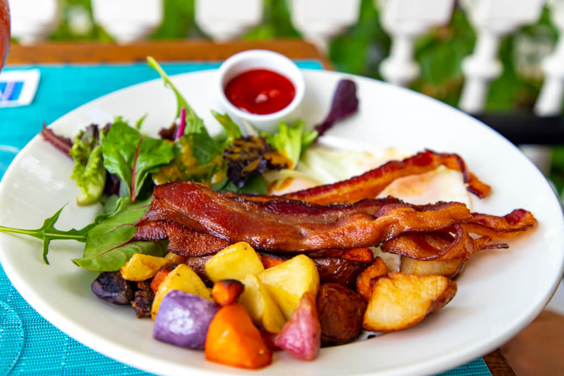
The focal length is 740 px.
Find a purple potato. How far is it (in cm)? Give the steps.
Location: (184, 320)
Endpoints: (153, 332), (218, 305)
Span in the image = sqrt((218 - 153)^2 + (332 - 305)^2) = 70 px
Real span ≈ 3.0 cm
Distance from the camera = focal length * real span / span in the image = 740 * 3.0 / 70 = 31.7 cm
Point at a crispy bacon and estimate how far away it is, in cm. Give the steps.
Location: (296, 218)
Endpoints: (148, 211), (467, 220)
Span in the image = sqrt((467 - 148)^2 + (220 - 211)^2) = 319 px
Real span ≈ 15.8 cm
Distance from the camera = focal length * real span / span in the image = 740 * 15.8 / 319 = 36.7 cm
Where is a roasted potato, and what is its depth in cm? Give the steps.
Location: (405, 301)
Endpoints: (362, 320), (455, 283)
Span in the image = sqrt((455 - 362)^2 + (320 - 283)^2) = 100 px
Real span ≈ 4.5 cm
Distance from the camera = focal length * real span / span in the image = 740 * 4.5 / 100 = 33.3 cm
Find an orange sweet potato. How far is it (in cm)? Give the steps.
Location: (236, 339)
Endpoints: (213, 316), (261, 367)
Span in the image = sqrt((261 - 213)^2 + (367 - 316)^2) = 70 px
Real span ≈ 2.8 cm
Distance from the camera = focal length * real span / span in the image = 740 * 2.8 / 70 = 29.6 cm
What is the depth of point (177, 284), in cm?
33.2
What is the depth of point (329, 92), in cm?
53.7
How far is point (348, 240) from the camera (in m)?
0.361
